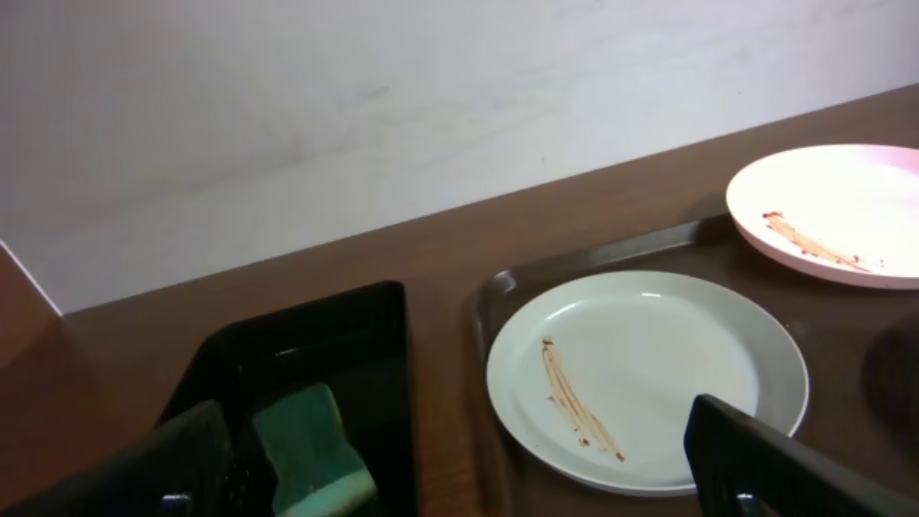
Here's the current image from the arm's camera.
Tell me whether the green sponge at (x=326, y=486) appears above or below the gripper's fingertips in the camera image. below
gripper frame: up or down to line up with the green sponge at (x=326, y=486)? down
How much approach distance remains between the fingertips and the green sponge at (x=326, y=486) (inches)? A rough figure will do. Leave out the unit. 4
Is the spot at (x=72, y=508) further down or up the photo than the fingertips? down
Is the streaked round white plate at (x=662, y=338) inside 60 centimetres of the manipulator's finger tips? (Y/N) Y
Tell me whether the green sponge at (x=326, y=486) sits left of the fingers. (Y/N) Y
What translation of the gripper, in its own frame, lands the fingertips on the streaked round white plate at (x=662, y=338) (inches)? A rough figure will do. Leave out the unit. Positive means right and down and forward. [6, 5, 8]
